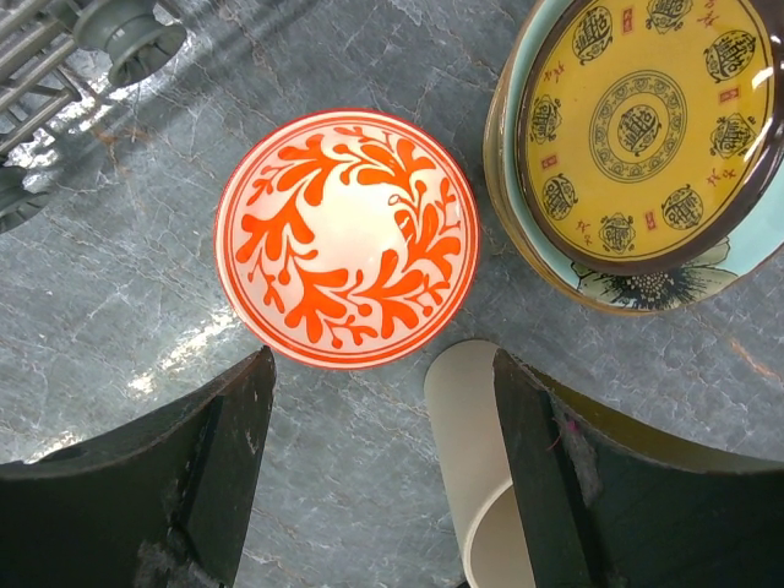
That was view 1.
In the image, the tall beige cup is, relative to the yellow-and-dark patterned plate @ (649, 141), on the left.
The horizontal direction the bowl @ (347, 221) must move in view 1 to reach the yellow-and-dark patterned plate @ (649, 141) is right.
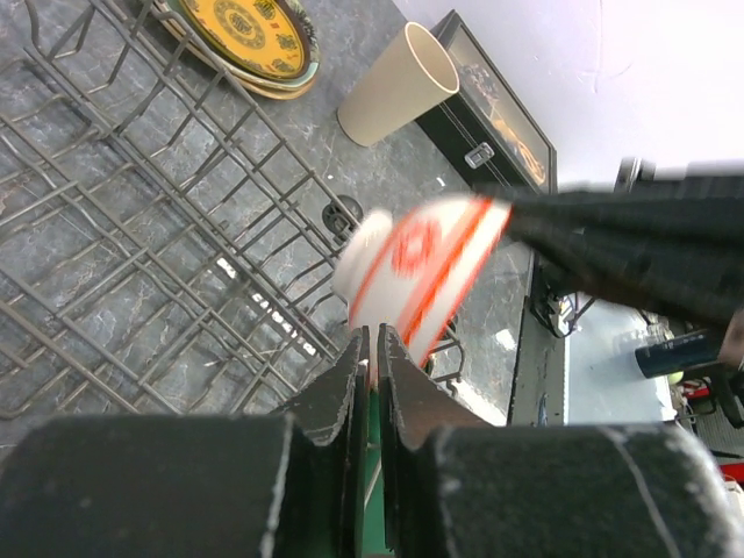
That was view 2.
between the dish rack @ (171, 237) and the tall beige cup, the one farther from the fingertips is the tall beige cup.
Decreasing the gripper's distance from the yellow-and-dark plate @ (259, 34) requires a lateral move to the left.
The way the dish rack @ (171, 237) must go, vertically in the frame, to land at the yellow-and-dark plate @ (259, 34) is up.
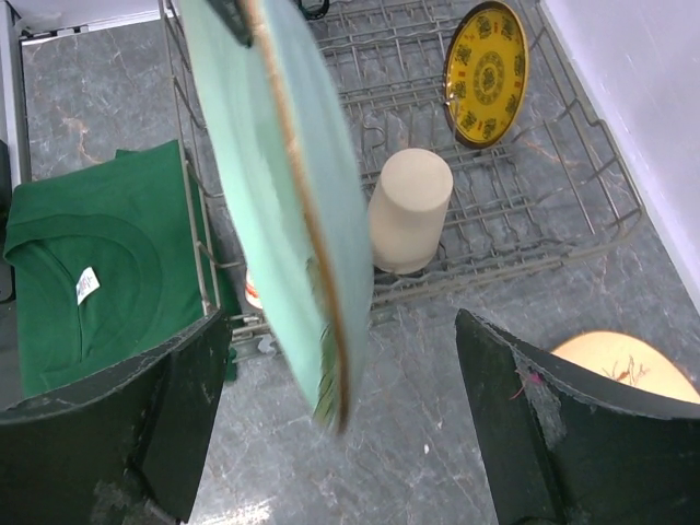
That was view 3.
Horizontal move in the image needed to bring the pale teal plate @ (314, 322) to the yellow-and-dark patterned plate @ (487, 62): right.
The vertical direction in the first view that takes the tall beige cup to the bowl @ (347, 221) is up.
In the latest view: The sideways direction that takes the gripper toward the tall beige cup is right.
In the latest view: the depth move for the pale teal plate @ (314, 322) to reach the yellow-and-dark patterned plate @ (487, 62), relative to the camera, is farther
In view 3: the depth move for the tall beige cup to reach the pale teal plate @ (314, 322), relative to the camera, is closer
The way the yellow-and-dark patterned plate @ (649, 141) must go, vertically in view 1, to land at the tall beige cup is down.
